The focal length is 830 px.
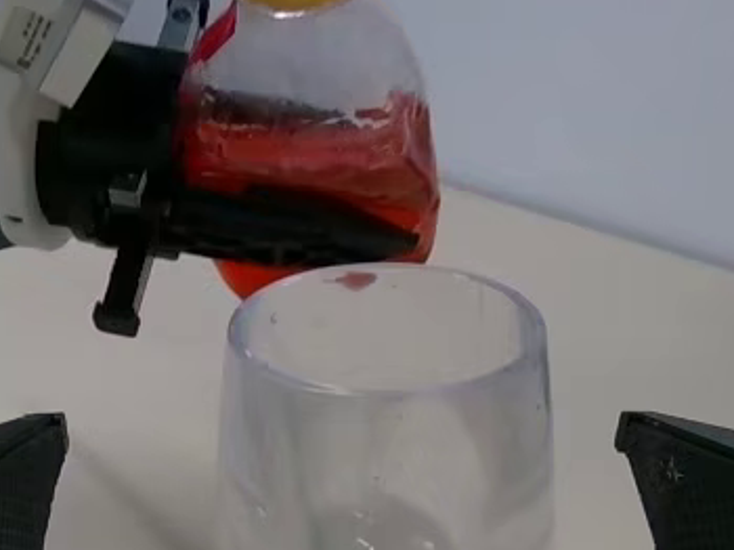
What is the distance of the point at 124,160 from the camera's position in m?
0.225

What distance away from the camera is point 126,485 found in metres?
0.390

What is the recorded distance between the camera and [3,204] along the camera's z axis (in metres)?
0.232

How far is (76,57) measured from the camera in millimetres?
191

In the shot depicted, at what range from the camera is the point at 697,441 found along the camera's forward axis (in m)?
0.092

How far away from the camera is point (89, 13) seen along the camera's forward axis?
181 millimetres

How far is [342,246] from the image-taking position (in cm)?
23.0
